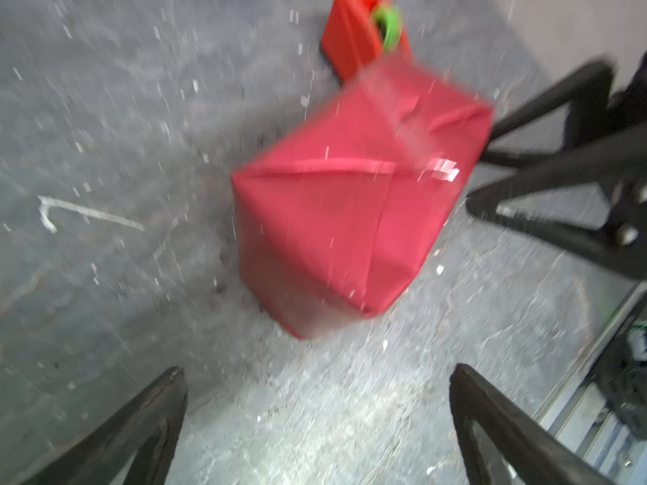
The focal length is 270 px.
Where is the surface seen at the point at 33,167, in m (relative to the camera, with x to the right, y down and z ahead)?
(-0.219, -0.052, 0.197)

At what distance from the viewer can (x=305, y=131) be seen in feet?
0.404

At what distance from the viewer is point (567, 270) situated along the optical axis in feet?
1.149

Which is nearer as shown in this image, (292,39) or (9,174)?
(9,174)

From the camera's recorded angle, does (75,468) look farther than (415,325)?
No

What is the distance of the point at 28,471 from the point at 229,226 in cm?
17.7

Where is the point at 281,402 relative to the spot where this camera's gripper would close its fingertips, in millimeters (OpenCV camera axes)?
(-29, 64, 109)

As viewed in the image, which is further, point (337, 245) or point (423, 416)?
point (423, 416)

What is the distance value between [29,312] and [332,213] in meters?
0.212

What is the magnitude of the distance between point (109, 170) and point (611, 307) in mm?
572

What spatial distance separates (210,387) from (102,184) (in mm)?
169

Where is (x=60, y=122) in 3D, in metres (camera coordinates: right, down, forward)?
(-0.216, -0.092, 0.213)

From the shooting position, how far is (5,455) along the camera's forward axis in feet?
0.504

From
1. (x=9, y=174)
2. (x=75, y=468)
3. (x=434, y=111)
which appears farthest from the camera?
(x=9, y=174)

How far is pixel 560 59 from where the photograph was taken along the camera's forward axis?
0.529 metres

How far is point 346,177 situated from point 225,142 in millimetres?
184

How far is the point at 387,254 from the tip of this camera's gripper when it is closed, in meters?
0.052

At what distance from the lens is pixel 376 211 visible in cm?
11.1

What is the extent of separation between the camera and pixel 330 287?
0.328 feet

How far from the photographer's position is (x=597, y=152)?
113mm

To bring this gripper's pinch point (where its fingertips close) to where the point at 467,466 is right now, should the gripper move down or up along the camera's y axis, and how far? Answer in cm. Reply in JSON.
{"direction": "down", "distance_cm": 1.8}

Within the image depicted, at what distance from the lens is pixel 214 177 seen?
0.788ft

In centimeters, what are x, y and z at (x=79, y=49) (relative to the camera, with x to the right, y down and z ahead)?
(-22.3, -16.5, 23.6)

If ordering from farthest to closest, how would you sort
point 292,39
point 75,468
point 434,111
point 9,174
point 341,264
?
1. point 292,39
2. point 9,174
3. point 434,111
4. point 341,264
5. point 75,468

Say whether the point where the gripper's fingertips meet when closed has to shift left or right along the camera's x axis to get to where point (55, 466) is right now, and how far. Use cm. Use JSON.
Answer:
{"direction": "left", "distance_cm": 5.5}

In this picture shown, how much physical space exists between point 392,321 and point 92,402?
0.226 m

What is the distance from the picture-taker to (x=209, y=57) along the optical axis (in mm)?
278
